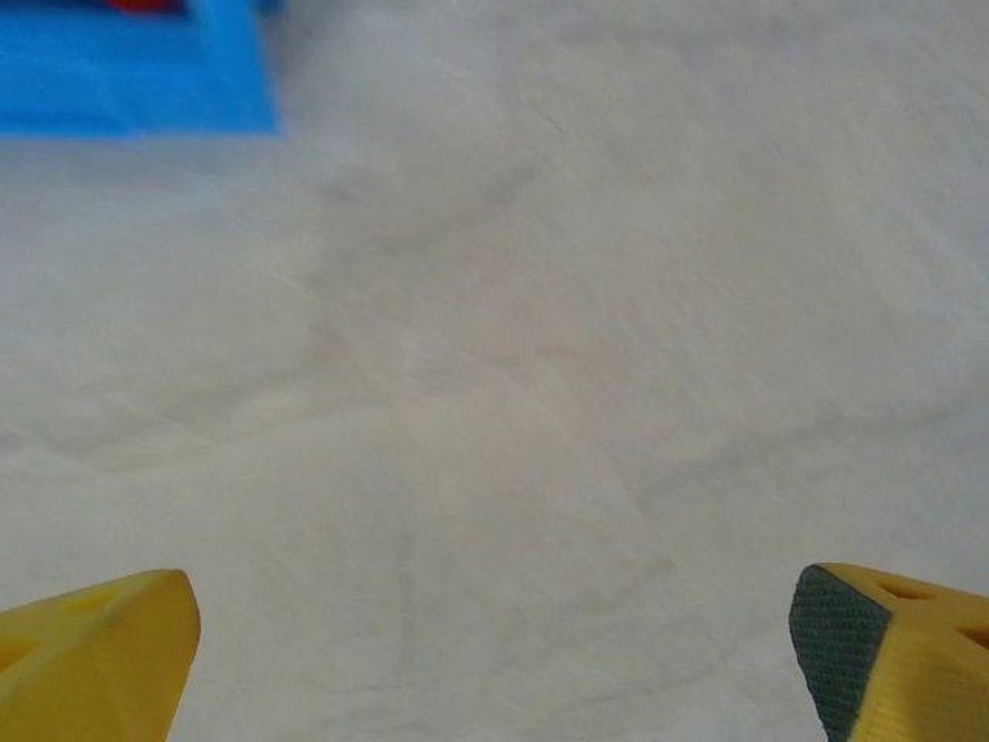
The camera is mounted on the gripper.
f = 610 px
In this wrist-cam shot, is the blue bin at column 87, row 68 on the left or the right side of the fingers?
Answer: left
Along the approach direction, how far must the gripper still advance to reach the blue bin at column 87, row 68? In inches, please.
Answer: 3.8
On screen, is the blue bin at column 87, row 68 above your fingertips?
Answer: yes
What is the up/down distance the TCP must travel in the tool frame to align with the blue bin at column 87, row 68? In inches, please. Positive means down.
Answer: -2.9
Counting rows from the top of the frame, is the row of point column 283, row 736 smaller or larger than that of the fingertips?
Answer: larger
